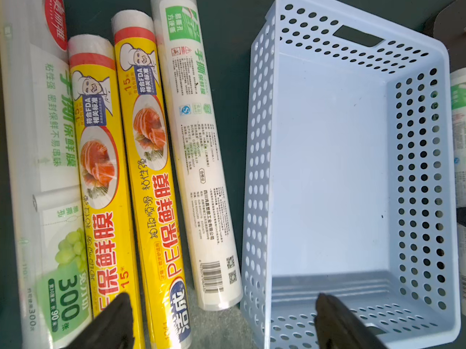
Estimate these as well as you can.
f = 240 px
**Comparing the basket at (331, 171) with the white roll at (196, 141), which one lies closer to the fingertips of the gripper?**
The white roll

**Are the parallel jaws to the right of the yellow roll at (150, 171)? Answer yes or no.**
Yes

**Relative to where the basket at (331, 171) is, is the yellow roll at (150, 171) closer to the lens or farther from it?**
Closer

